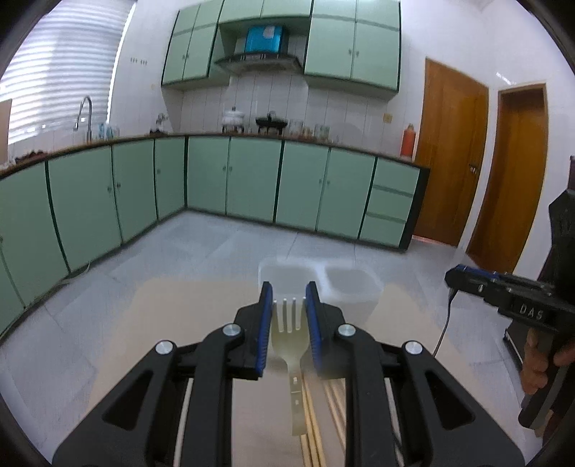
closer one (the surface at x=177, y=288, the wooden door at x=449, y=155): The surface at x=177, y=288
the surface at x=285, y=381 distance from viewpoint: 0.8 feet
